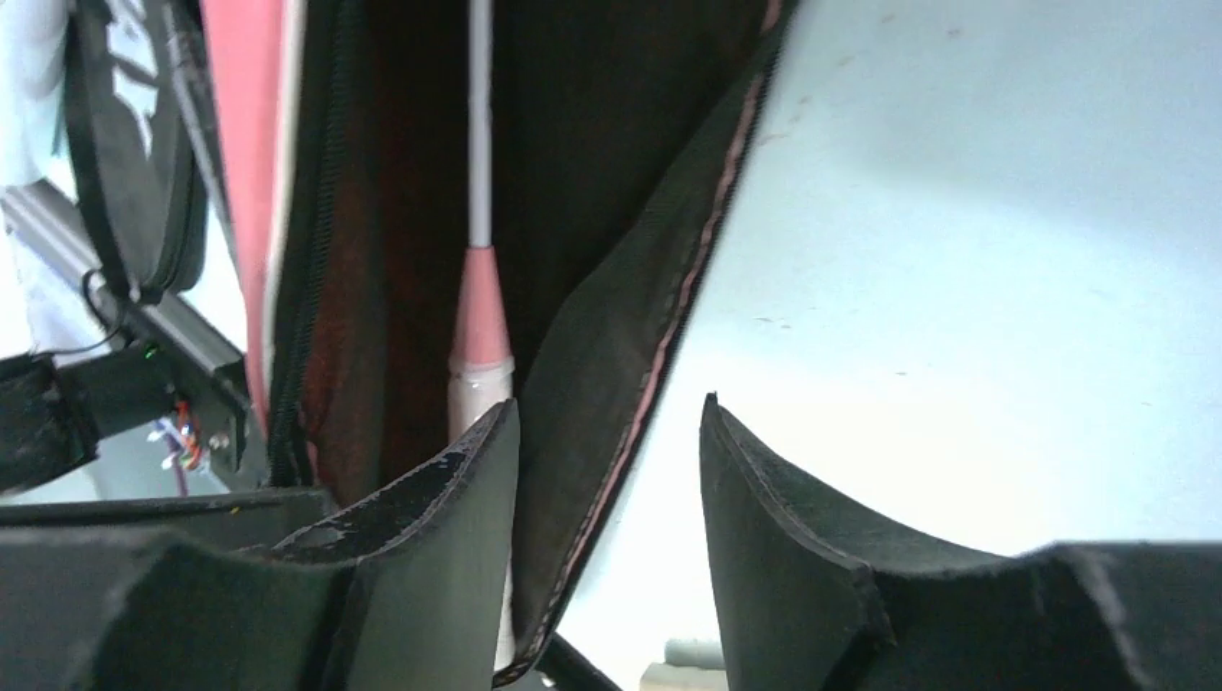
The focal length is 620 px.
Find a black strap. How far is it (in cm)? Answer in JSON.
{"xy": [78, 114], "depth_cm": 43.7}
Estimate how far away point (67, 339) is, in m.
0.636
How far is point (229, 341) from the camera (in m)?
0.457
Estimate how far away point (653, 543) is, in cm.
28.6
